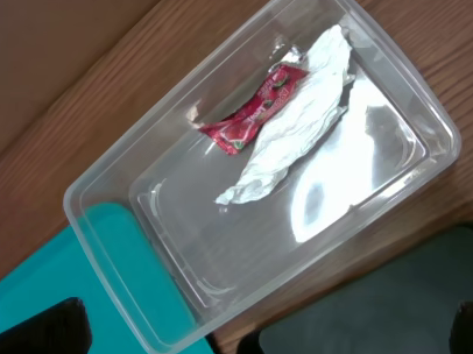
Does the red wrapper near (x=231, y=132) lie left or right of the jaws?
Left.
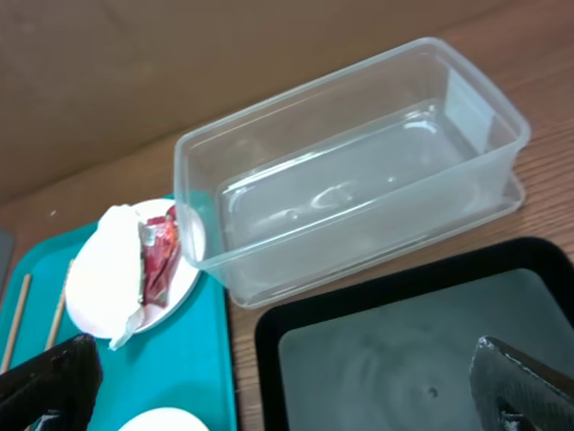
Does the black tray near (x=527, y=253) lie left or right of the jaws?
Right.
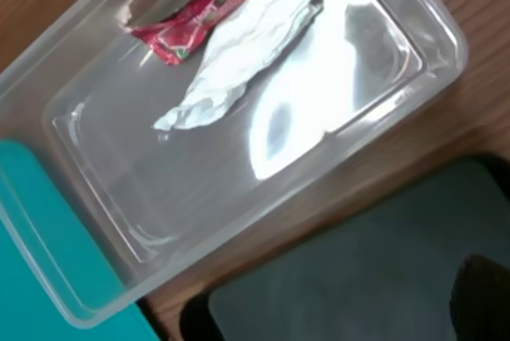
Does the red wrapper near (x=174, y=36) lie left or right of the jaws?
Left.
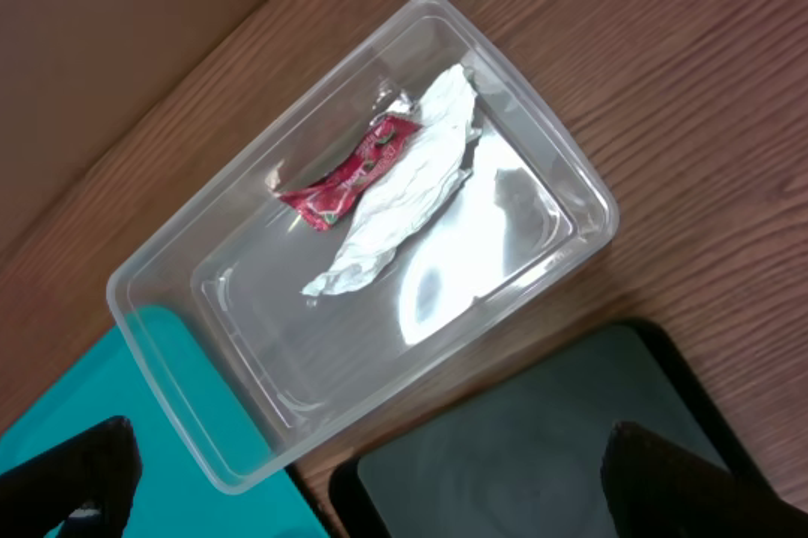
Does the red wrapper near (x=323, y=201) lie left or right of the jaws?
Left.
